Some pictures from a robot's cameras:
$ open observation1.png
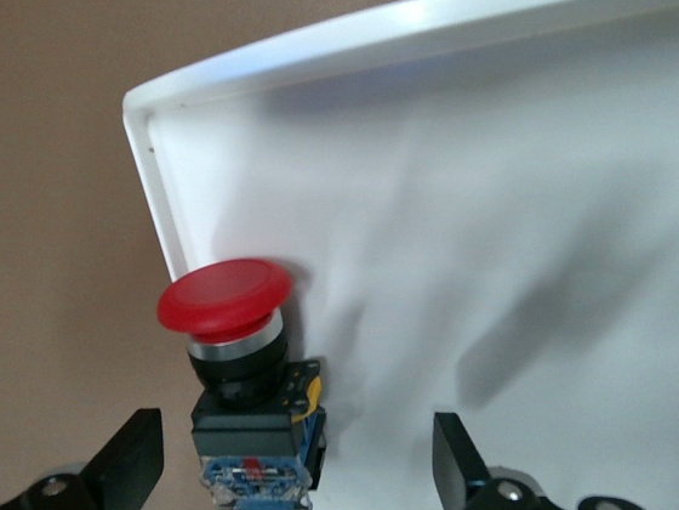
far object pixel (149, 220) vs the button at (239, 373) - pixel (149, 220)
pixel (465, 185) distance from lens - 0.136 meters
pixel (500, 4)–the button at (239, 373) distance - 0.112 meters
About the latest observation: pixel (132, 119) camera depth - 0.137 meters
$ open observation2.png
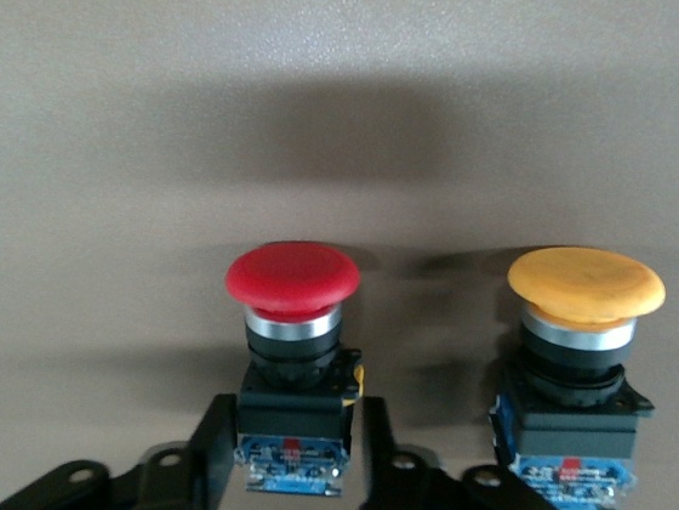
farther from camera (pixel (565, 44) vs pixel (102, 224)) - pixel (102, 224)
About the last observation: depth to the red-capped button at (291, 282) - 0.130 meters
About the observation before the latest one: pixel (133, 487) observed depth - 0.128 meters
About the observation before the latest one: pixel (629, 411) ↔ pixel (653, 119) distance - 0.092 meters
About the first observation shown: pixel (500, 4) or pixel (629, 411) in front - pixel (500, 4)
